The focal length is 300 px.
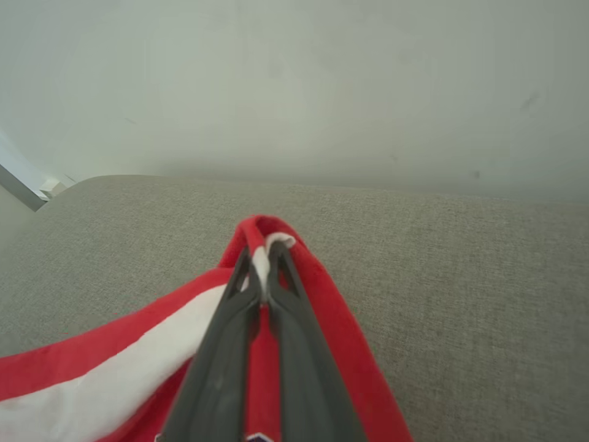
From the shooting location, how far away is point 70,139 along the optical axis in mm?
447

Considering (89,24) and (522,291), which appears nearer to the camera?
(522,291)

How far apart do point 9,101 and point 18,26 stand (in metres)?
0.169

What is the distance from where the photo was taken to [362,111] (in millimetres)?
275

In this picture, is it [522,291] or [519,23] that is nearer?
[522,291]

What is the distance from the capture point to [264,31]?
24.9cm

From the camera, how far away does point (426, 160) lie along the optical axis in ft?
0.959

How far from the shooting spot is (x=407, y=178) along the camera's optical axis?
1.031ft

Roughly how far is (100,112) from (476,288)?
453mm

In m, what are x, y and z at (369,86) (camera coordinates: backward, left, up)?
(-0.257, -0.063, 0.113)

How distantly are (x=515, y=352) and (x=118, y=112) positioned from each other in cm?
44.8

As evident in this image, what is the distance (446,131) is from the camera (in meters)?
0.266

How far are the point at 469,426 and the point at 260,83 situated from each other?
286 mm

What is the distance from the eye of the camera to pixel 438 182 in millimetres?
306

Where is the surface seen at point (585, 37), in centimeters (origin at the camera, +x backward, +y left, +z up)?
(-19.2, -18.5, 11.7)

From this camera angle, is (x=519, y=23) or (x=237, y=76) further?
(x=237, y=76)

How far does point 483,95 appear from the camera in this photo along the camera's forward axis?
237 mm

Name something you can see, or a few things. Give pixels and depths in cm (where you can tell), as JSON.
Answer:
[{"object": "garment", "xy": [65, 380]}, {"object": "pale wall", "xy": [274, 92], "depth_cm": 28.6}]
